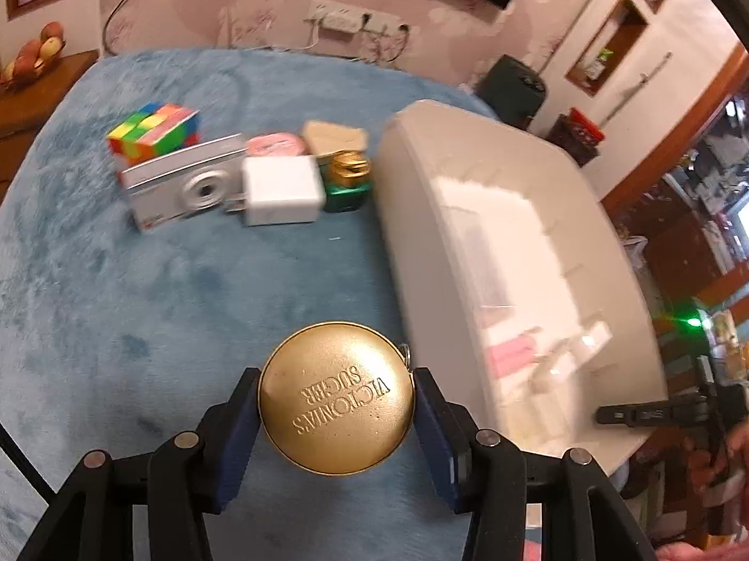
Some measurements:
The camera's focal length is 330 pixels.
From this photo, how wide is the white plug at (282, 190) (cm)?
It measures about 6.2 centimeters.

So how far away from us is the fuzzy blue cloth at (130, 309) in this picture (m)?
Roughly 0.197 meters from the viewpoint.

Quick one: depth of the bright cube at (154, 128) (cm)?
Roughly 20.5 centimeters.

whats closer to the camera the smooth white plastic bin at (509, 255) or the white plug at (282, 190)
The white plug, I think.

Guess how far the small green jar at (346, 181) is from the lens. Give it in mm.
It's about 259 millimeters away.

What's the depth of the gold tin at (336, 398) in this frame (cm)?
I'd say 9.9 centimeters.

